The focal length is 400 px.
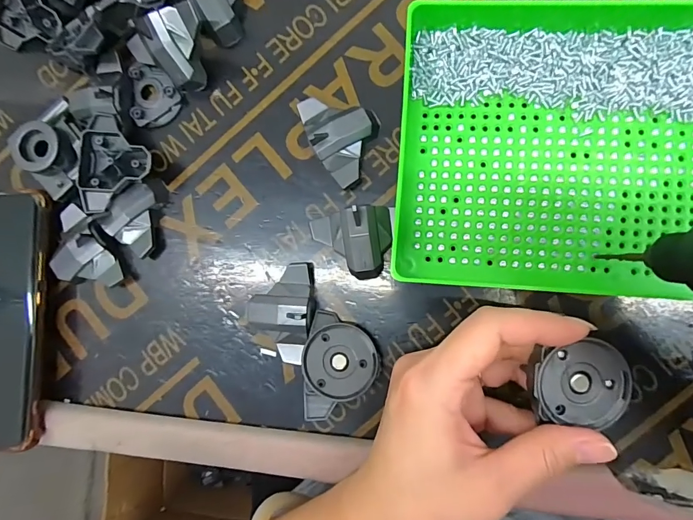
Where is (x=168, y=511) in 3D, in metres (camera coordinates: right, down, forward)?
(-0.372, 0.530, 0.864)

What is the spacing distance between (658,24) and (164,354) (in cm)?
34.5

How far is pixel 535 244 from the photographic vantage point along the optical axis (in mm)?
217

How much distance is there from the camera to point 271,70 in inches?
10.18

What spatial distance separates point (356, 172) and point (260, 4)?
0.430ft

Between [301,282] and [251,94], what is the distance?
126mm

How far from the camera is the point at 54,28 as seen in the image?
0.894ft

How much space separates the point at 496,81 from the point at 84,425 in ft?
1.086

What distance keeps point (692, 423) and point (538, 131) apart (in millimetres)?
187

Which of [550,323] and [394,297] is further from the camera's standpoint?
[394,297]

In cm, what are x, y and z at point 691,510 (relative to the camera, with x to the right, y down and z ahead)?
(19.0, 13.8, 20.7)

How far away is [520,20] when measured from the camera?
0.216 m

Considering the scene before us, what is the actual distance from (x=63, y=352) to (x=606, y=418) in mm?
320

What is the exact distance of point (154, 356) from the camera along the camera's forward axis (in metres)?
0.265

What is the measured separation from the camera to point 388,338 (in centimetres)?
24.2

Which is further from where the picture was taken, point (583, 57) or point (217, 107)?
point (217, 107)

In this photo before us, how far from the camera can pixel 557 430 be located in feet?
0.572

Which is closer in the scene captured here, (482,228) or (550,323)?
(550,323)

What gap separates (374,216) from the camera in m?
0.232

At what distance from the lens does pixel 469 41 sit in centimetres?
21.8

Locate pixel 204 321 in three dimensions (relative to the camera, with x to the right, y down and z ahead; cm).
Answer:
(-9.0, 3.9, 26.0)
